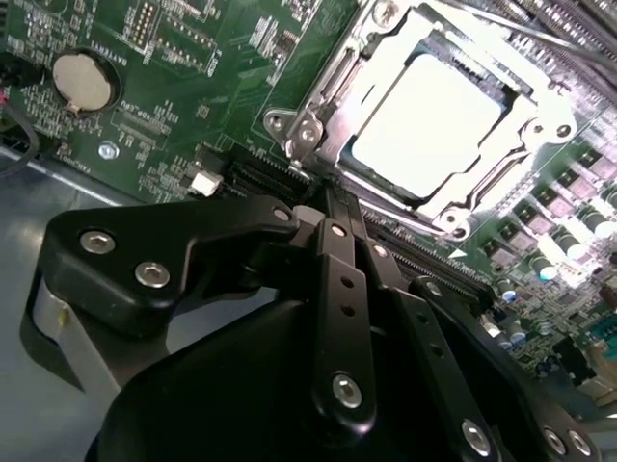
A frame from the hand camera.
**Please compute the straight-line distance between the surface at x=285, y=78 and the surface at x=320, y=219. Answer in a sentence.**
It comes to 0.054 m.

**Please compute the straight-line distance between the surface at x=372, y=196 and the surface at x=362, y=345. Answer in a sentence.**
It comes to 0.095 m.

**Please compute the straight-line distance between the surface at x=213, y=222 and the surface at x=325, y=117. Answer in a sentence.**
It comes to 0.067 m.

